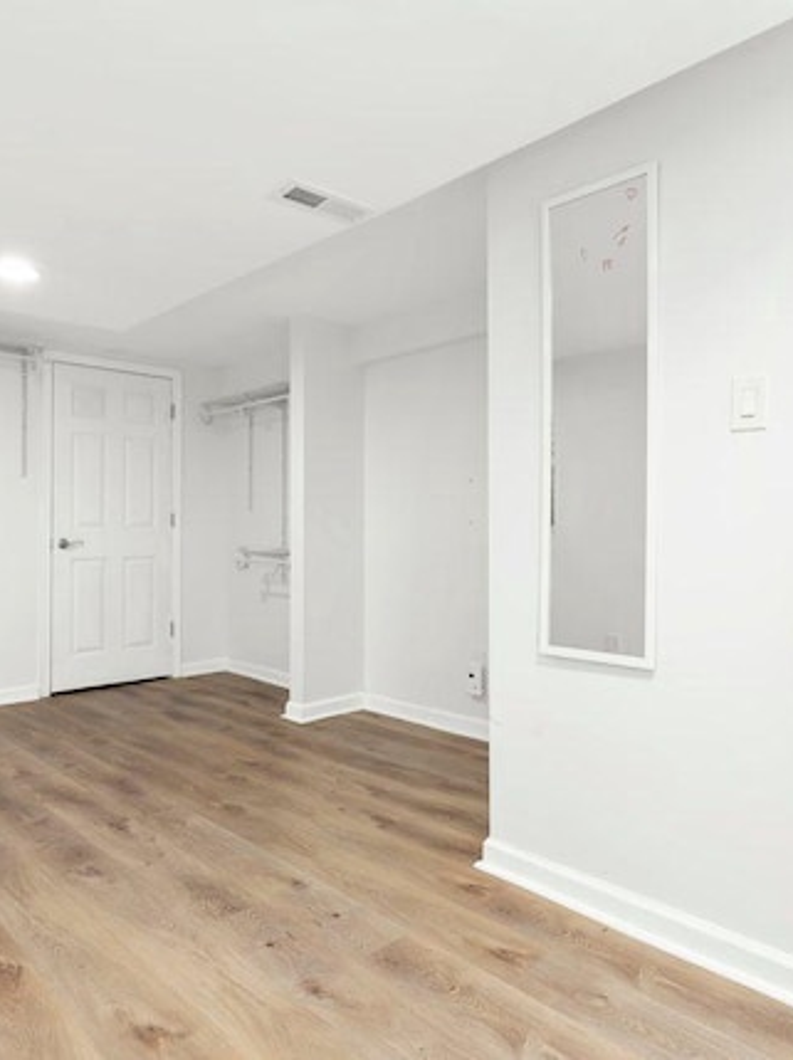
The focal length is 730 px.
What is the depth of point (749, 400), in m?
1.804
